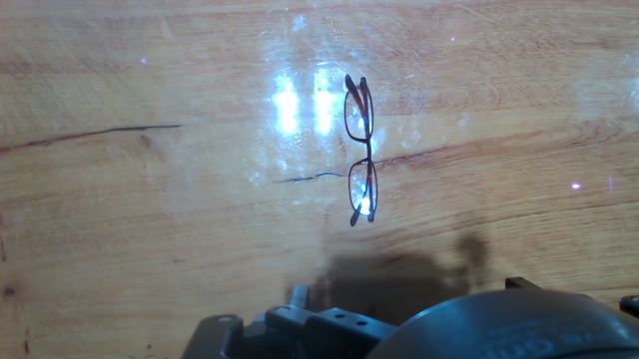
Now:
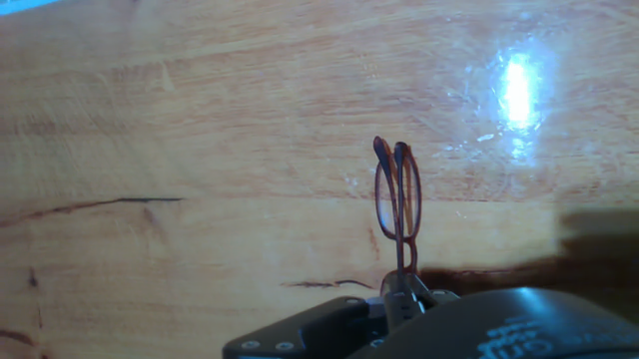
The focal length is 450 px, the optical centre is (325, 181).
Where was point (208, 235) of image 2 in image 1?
[207, 152]
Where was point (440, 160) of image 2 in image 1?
[384, 90]
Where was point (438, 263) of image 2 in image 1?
[382, 154]
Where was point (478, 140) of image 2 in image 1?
[405, 78]
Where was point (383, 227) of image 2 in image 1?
[350, 134]
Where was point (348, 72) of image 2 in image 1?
[322, 33]
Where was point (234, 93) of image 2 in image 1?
[231, 43]
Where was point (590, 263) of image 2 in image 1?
[464, 144]
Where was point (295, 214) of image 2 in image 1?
[283, 131]
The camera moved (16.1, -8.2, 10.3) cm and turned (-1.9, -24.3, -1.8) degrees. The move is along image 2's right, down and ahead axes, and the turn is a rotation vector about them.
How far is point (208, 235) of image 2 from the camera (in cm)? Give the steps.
Same point in image 1: (207, 152)
Lens distortion: small
Without the rotation = (207, 152) rotated by (1.9, 24.3, 1.8) degrees = (402, 137)
Disparity in x = 402 - 208 = 194 px
Pixels from centre = 402 - 325 = 77 px
Depth = (focal length * move right - pixels from centre * move ahead) / disparity = (450 * 16.1 - 77 * 10.3) / 194 = (7245 - 793.1) / 194 = 6451.9 / 194 = 33.3 cm
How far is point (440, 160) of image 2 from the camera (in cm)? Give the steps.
Same point in image 1: (384, 90)
Lens distortion: small
Without the rotation = (384, 90) rotated by (1.9, 24.3, 1.8) degrees = (609, 63)
Disparity in x = 609 - 440 = 169 px
Pixels from centre = 609 - 325 = 284 px
Depth = (focal length * move right - pixels from centre * move ahead) / disparity = (450 * 16.1 - 284 * 10.3) / 169 = (7245 - 2925.2) / 169 = 4319.8 / 169 = 25.6 cm
